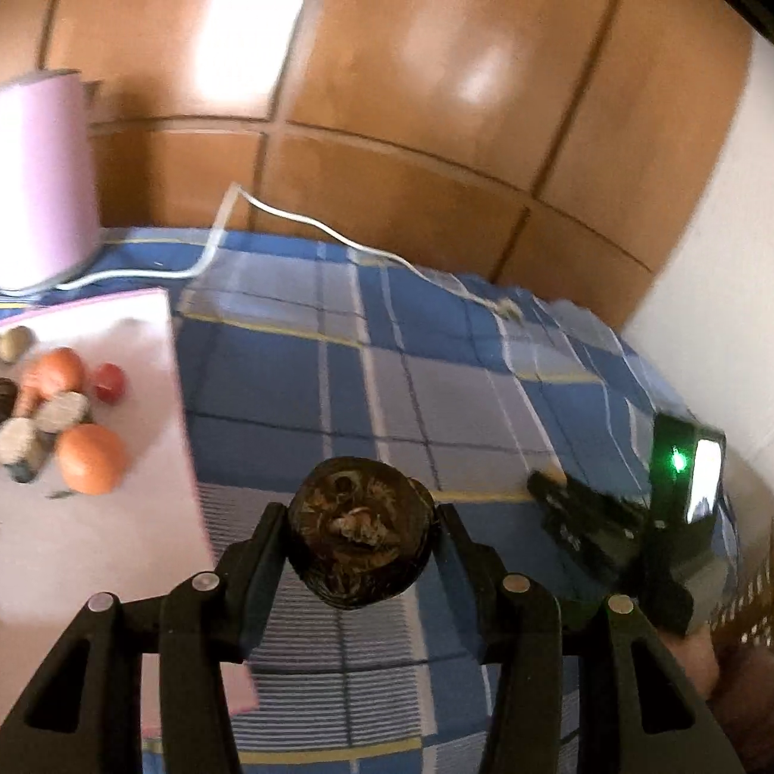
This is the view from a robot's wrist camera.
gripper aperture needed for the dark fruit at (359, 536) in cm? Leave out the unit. 4.2
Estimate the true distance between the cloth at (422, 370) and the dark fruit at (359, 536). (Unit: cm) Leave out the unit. 25.8
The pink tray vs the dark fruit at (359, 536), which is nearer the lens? dark fruit
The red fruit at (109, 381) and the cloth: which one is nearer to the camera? red fruit
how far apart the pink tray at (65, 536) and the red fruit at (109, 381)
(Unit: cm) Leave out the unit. 10.2
